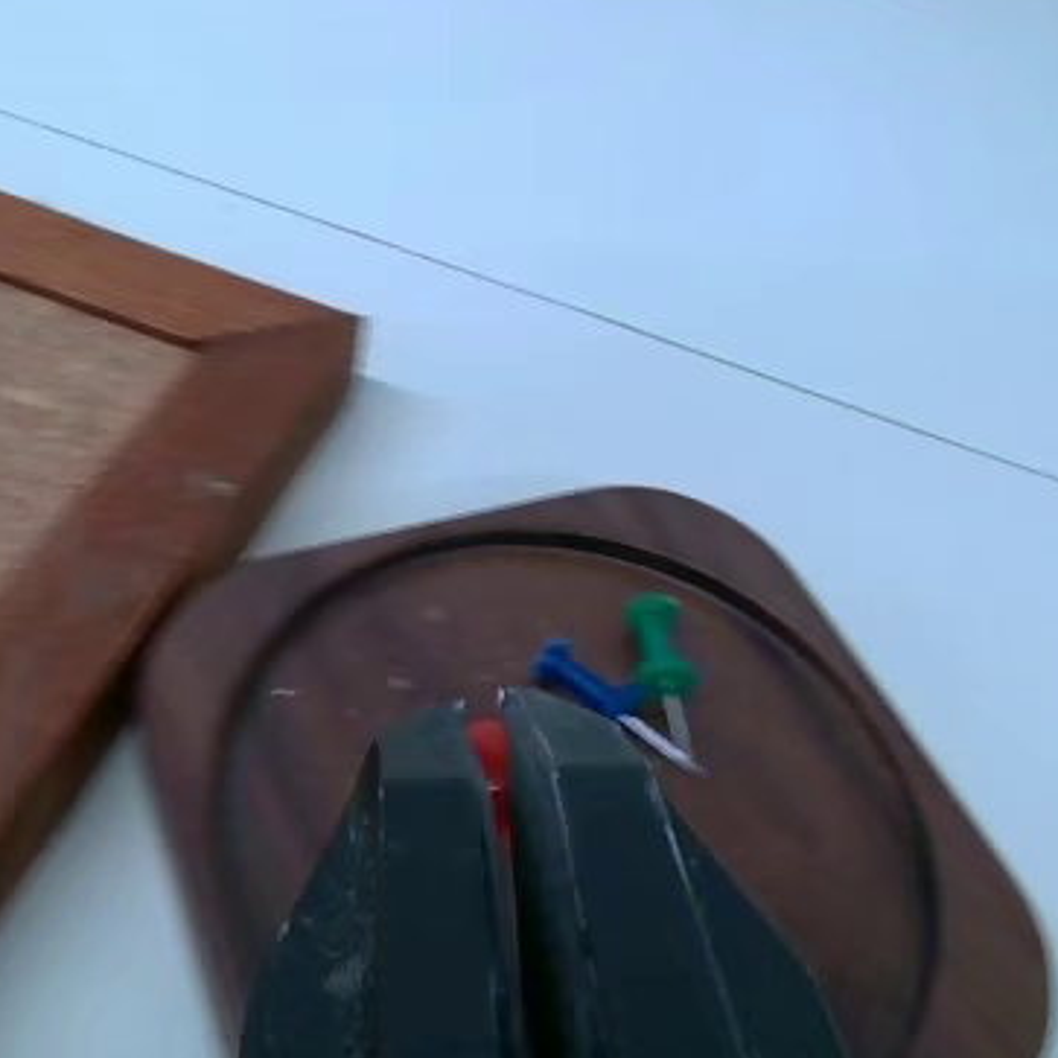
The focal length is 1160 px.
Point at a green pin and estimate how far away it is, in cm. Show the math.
Location: (663, 671)
Edge pixels: (647, 597), (683, 747)
Size in pixels = √((683 − 647)² + (747 − 597)²) = 154 px
True size ≈ 2.0 cm
Depth = focal length × true size / size in pixels = 1160 × 2.0 / 154 = 15.1 cm
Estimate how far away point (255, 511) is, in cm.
16.1
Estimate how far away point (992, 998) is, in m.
0.13
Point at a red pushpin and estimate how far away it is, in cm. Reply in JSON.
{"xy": [488, 733], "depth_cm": 9.2}
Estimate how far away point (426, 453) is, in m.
0.18
